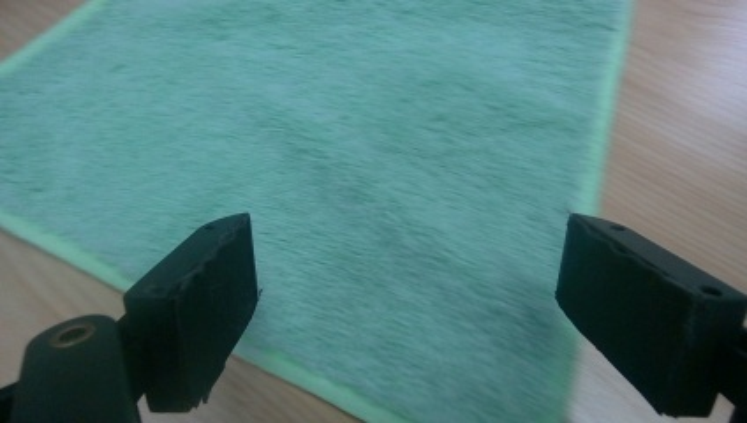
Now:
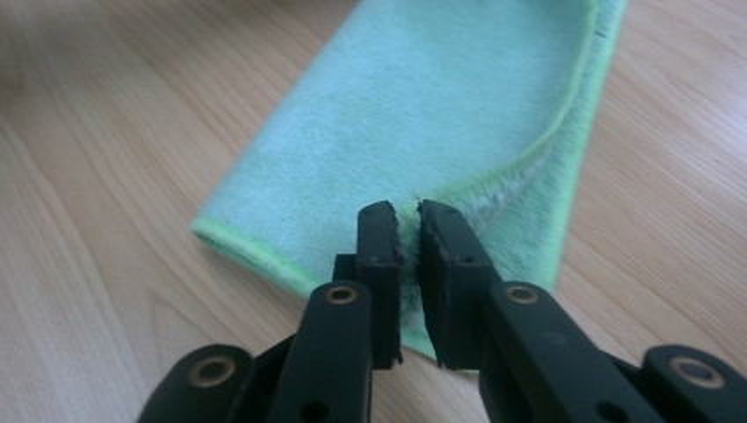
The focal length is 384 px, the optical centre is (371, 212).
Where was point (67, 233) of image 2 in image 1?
out of view
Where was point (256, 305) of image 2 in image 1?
hidden
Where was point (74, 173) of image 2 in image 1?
out of view
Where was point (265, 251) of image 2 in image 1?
hidden
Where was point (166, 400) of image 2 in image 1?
on the gripper
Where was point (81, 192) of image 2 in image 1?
out of view
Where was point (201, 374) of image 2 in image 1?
on the gripper
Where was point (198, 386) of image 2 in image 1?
on the gripper
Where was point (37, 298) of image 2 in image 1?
out of view
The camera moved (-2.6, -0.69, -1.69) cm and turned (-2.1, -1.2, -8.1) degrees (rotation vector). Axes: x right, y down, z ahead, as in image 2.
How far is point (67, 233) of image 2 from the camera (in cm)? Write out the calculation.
In image 1: out of view, so can't triangulate
Estimated depth ≈ 15.4 cm
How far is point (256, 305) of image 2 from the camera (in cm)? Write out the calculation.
In image 1: hidden, so can't triangulate
Estimated depth ≈ 13.9 cm
